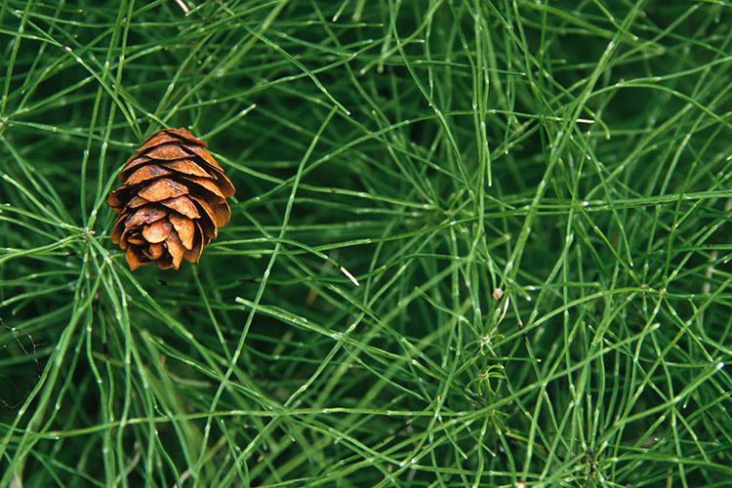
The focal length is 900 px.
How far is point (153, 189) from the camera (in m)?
0.241
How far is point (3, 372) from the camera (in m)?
0.288
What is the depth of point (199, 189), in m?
0.247
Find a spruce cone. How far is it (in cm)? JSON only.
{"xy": [169, 200], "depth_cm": 24.1}
